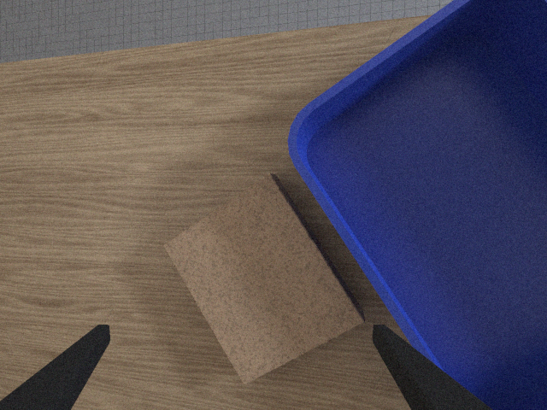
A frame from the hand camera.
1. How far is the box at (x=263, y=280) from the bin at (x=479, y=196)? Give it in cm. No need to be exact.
~16 centimetres.
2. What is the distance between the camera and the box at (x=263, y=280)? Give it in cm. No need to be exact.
~26 centimetres.
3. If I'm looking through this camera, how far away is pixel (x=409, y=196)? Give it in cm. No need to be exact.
~27 centimetres.
